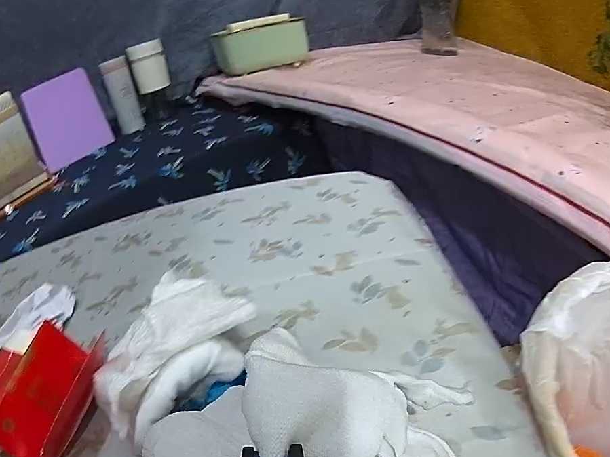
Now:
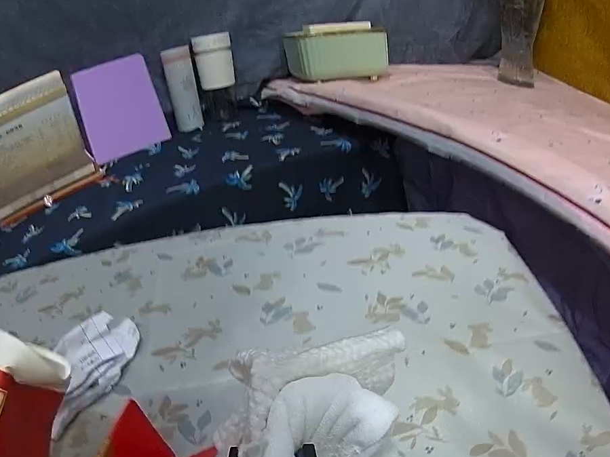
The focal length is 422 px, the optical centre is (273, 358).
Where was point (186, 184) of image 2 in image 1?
[126, 180]
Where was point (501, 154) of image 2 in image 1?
[392, 115]
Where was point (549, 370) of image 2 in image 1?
[406, 280]
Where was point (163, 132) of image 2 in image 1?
[108, 137]
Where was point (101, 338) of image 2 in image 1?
[45, 303]
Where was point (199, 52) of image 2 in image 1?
[135, 60]
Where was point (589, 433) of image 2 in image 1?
[442, 325]
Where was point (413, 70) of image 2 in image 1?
[336, 52]
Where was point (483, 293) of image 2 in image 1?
[355, 228]
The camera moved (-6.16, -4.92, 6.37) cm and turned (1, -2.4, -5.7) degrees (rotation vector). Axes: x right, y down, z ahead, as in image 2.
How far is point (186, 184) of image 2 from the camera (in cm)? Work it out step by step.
In image 1: (126, 180)
Lens distortion: too large to triangulate
Depth by eye ≈ 57.7 cm
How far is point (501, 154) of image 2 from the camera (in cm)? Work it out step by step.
In image 1: (392, 115)
Lens distortion: too large to triangulate
Depth by eye ≈ 38.4 cm
